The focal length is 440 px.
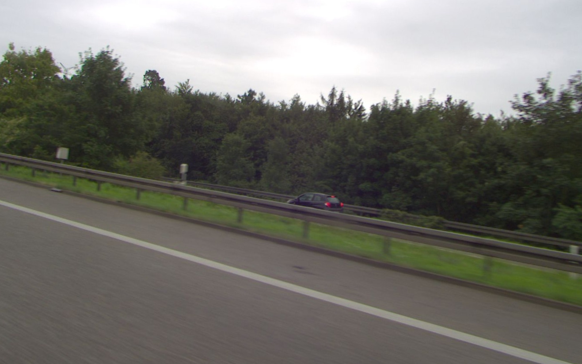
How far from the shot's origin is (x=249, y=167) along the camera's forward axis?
55.7 m

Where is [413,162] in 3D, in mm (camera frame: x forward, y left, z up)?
(31652, -8881, 1387)

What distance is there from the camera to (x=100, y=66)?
25.4 m

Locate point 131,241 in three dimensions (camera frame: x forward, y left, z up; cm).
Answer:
(759, 277, -99)

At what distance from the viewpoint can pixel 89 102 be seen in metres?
24.8

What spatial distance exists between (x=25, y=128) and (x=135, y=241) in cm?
2105

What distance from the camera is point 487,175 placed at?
29575 mm

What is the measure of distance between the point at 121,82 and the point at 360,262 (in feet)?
72.9

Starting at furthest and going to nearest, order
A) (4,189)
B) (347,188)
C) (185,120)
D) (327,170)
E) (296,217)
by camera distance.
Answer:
(185,120), (327,170), (347,188), (4,189), (296,217)

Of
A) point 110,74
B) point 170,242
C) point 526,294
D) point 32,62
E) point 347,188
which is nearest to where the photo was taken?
point 526,294

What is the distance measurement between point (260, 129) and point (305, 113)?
753 centimetres

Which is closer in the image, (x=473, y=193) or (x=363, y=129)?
(x=473, y=193)

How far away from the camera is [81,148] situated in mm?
24298

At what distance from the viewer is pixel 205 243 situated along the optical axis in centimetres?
829

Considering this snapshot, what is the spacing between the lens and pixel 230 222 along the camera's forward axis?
10.8 metres

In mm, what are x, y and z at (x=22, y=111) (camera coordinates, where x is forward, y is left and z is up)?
(26768, 16538, 4187)

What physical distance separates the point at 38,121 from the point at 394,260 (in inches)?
857

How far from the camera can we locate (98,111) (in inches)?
993

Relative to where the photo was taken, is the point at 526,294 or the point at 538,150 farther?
the point at 538,150

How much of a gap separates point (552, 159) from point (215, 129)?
4704 centimetres

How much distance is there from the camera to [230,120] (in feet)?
213

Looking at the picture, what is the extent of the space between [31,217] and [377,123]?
1154 inches
